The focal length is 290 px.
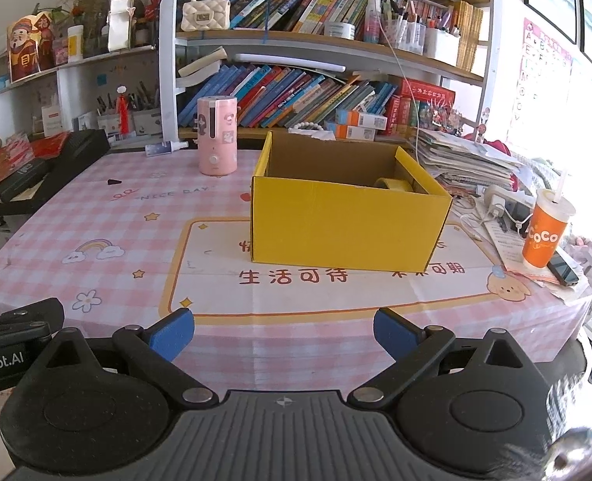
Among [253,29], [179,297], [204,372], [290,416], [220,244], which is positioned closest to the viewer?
[290,416]

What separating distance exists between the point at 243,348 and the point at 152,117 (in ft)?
2.787

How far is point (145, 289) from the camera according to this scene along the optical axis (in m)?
0.307

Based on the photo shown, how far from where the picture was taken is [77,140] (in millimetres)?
622

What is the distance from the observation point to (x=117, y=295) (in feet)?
0.957

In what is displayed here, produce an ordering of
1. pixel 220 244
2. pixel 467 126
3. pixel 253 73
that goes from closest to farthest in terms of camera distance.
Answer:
pixel 220 244 < pixel 253 73 < pixel 467 126

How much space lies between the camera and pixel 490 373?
0.056 meters

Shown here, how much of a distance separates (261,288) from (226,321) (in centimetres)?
6.2

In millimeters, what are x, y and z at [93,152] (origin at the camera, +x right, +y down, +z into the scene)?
(-561, -250, 641)

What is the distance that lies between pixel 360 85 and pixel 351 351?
76.2 centimetres

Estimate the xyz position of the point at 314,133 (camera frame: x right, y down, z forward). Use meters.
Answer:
(0.050, -0.275, 0.714)

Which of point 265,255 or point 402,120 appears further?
point 402,120

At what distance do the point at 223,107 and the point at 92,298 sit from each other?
0.415m

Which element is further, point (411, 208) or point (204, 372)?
point (411, 208)

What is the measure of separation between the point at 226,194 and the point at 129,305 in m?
0.290

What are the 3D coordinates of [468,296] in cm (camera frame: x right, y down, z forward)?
(24.2, 7.7, 34.9)

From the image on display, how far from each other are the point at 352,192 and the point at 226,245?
0.187m

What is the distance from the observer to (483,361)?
6.3cm

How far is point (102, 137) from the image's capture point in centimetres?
68.6

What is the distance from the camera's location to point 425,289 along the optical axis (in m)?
0.355

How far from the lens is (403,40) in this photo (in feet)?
1.999

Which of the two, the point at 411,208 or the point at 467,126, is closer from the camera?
the point at 411,208

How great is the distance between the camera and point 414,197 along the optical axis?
1.026 ft
